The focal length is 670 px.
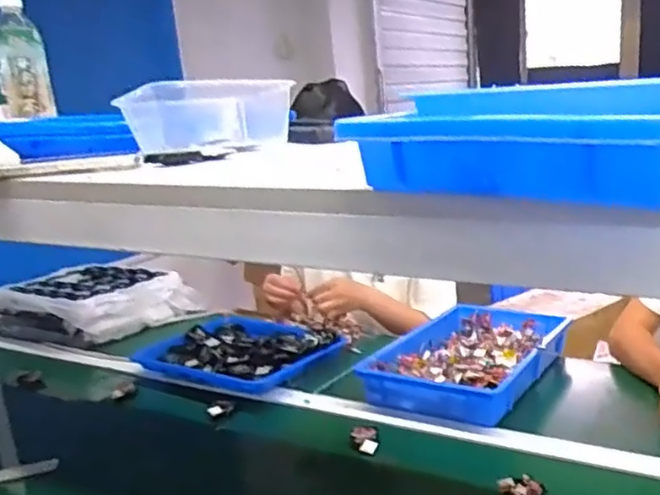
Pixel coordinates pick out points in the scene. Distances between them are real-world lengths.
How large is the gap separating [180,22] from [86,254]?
1187 millimetres

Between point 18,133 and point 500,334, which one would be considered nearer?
point 18,133

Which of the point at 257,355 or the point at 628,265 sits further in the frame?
the point at 257,355

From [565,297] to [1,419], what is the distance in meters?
1.848

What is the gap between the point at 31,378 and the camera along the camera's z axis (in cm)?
127.5

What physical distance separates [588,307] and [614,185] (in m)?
2.313

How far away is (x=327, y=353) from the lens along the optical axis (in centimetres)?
116.2

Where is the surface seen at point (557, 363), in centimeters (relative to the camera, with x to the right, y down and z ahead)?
(39.4, 20.0, 108.3)

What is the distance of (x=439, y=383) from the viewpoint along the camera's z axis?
0.951m

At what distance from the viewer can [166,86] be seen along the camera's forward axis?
2.168 feet

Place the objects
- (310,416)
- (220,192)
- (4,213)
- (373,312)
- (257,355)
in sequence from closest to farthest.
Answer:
1. (220,192)
2. (4,213)
3. (310,416)
4. (257,355)
5. (373,312)

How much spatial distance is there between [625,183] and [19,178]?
0.515 meters

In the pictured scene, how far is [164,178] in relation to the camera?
659 mm

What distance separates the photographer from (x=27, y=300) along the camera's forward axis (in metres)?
1.493

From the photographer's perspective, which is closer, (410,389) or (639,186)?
(639,186)

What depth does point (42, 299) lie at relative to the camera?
1502 mm

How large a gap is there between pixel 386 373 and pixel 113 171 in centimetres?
51.0

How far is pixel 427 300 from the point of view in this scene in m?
1.354

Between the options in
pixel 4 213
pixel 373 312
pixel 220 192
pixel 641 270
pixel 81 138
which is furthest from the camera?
pixel 373 312

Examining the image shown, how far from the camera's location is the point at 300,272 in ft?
4.746

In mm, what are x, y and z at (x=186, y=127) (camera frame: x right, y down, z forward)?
(-132, -115, 701)

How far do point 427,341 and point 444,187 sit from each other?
79.4 centimetres

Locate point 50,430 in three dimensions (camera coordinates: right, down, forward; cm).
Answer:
(-58.6, 40.2, 155.7)
